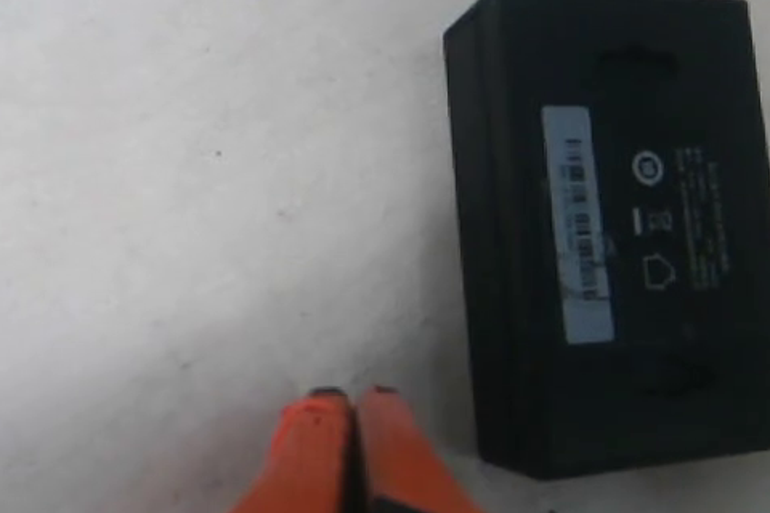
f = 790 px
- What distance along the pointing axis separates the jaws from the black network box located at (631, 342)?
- 1.5 cm from the fingertips.
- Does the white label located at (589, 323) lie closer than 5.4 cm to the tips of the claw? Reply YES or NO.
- YES
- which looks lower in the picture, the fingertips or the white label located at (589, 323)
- In the picture, the fingertips appear lower than the white label located at (589, 323).
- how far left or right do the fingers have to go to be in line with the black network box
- I'd say 4.5 cm right.
